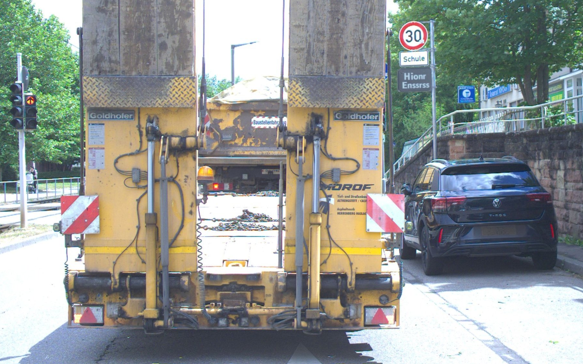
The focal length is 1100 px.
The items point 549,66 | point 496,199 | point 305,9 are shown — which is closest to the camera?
point 305,9

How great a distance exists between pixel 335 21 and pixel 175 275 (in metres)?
2.21

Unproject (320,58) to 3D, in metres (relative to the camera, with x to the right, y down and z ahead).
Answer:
(0.21, -0.90, 8.11)

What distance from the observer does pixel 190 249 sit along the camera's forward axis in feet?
27.0

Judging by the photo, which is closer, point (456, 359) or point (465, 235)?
point (456, 359)

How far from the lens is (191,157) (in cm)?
815

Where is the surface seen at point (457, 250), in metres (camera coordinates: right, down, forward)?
(2.16, 0.88, 14.33)

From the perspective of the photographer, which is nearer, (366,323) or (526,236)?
(366,323)

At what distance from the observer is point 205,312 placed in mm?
8308

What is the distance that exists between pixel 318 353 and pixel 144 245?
1.72 meters

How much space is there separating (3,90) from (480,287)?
53142mm

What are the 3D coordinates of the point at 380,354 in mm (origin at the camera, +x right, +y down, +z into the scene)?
(703, 1359, 8772)

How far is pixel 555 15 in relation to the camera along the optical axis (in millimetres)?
26054

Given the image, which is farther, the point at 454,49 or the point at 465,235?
the point at 454,49

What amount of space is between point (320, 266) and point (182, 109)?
154 centimetres

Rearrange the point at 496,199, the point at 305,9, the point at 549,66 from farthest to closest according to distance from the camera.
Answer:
the point at 549,66, the point at 496,199, the point at 305,9

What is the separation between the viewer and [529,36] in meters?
23.9

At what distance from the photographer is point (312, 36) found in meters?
8.14

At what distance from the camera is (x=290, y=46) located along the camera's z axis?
8091 mm

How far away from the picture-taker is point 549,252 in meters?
14.5

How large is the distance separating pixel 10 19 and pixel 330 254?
58.6 m

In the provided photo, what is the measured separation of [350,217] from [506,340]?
6.81 feet

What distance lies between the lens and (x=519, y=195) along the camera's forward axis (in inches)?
564
